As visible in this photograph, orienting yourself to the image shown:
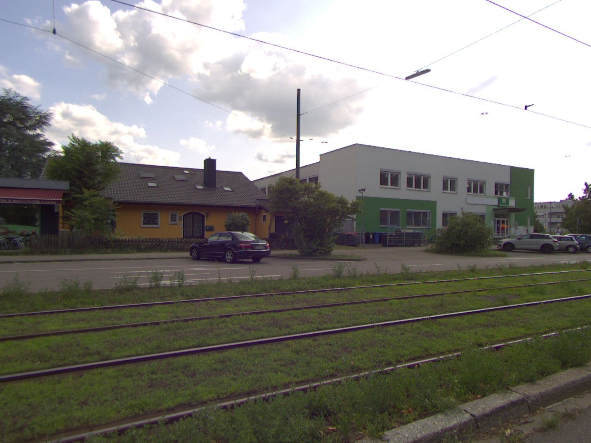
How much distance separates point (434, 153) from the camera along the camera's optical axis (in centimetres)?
4067

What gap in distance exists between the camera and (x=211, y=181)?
34.2 meters

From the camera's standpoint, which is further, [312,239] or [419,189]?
[419,189]

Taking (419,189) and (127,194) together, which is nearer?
(127,194)

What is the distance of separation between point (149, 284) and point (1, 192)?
1834 centimetres

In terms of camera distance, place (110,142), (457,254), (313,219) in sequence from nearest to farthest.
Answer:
(313,219), (457,254), (110,142)

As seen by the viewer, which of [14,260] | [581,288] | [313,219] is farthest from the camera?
[313,219]

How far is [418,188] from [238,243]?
93.3ft

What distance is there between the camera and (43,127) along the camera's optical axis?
4703 centimetres

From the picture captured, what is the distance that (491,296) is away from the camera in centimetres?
809

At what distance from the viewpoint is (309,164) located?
42.2 m

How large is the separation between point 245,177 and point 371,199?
13.5 metres

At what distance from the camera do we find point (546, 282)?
10.3 m

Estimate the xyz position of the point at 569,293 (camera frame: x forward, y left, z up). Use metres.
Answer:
(8.85, -6.42, -1.63)

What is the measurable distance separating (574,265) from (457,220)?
1170cm

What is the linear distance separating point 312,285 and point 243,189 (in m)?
26.8

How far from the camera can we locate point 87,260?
624 inches

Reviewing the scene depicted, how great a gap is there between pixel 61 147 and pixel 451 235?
1041 inches

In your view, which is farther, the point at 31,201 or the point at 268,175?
the point at 268,175

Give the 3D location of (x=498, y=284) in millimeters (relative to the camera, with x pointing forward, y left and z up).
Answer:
(9697, -5261, -1586)

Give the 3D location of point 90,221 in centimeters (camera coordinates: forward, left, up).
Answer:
(2093, 1211, 1)

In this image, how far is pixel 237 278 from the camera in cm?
922

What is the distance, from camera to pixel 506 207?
45585 millimetres
